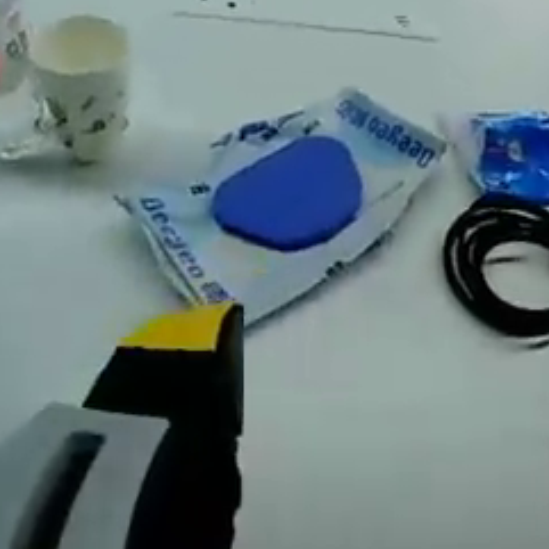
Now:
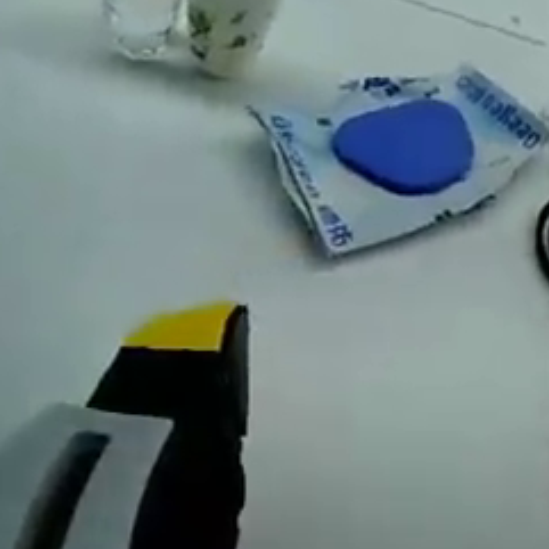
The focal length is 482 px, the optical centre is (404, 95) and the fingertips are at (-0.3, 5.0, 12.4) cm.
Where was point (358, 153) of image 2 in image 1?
[239, 216]
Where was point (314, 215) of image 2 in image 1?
[199, 296]
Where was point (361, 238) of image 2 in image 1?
[251, 310]
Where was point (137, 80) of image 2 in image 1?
[13, 182]
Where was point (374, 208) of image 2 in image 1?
[263, 273]
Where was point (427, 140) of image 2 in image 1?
[310, 183]
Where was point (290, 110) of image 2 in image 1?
[160, 187]
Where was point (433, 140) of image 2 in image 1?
[318, 181]
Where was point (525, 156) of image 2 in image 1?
[420, 177]
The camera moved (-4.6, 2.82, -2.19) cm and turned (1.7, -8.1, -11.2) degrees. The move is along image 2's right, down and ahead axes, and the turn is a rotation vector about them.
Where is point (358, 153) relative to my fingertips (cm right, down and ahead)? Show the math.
Same point in image 1: (239, 216)
Lens distortion: too large to triangulate
Estimated depth ≈ 30.7 cm
Right of the camera = (x − centre x) × depth / focal length = (358 − 404) × 30.7 / 482 = -2.9 cm
Down from the camera = (y − centre y) × depth / focal length = (153 − 95) × 30.7 / 482 = 3.7 cm
From the fingertips = (right, down, depth) − fingertips = (-2.9, 3.7, 30.7) − (-0.3, 5.0, 12.4) = (-2.6, -1.3, 18.3) cm
Would the fingertips close on that exact spot? no
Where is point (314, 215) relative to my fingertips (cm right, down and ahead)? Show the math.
Same point in image 1: (199, 296)
Lens distortion: too large to triangulate
Estimated depth ≈ 25.4 cm
Right of the camera ≈ -4.9 cm
Down from the camera ≈ 6.6 cm
From the fingertips = (right, down, depth) − fingertips = (-4.9, 6.6, 25.4) − (-0.3, 5.0, 12.4) = (-4.6, 1.6, 13.0) cm
Would the fingertips close on that exact spot? no
